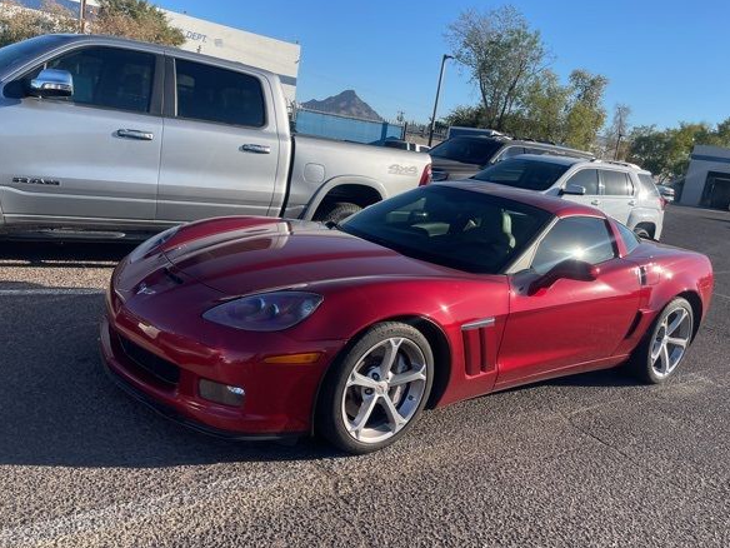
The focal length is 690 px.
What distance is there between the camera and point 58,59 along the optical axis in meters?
5.54

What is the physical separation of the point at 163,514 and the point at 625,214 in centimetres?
1008

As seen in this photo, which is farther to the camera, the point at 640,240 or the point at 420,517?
the point at 640,240

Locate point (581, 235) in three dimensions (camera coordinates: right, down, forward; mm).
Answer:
(1471, -259, 4684)

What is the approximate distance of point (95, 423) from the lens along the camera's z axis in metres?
3.34

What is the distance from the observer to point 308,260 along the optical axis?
3681 millimetres

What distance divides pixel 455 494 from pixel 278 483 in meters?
0.82

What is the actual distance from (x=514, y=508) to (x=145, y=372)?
6.03 ft

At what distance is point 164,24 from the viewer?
48295 mm

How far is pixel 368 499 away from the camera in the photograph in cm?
304

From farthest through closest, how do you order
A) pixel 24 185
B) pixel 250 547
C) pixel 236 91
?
pixel 236 91 > pixel 24 185 > pixel 250 547

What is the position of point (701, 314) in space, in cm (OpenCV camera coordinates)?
(274, 33, 560)

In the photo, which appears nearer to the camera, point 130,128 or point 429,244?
point 429,244

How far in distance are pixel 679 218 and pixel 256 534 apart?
30613 millimetres

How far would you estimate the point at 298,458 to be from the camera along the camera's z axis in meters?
3.32

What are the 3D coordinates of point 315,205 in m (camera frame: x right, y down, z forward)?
(-0.49, -0.67, 6.87)

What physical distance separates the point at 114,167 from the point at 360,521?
13.3 ft

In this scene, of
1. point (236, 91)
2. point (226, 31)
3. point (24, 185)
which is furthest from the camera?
point (226, 31)

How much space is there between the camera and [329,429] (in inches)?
129

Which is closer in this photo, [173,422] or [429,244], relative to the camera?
[173,422]

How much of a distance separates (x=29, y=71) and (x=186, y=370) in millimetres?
3457

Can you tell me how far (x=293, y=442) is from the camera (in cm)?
322

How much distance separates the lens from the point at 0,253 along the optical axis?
6.18m
